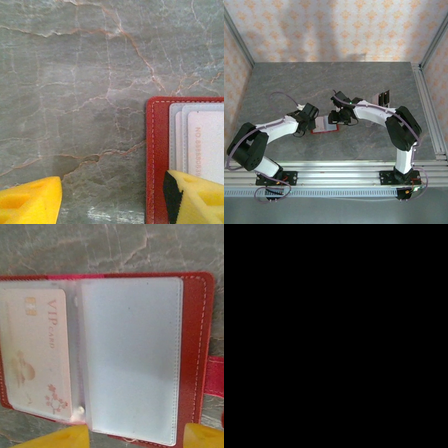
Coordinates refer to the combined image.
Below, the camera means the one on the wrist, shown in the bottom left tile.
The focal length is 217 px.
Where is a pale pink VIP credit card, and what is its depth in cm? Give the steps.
Location: (32, 354)
Edge pixels: (27, 289), (47, 418)
Size in pixels = sqrt((47 - 27)**2 + (418 - 289)**2) = 131 px
True size ~ 9.2 cm
Distance = focal length * true size / size in pixels = 217 * 9.2 / 131 = 15.2 cm
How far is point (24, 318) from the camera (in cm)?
14.5
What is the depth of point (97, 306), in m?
0.123
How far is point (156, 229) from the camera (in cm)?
10.9
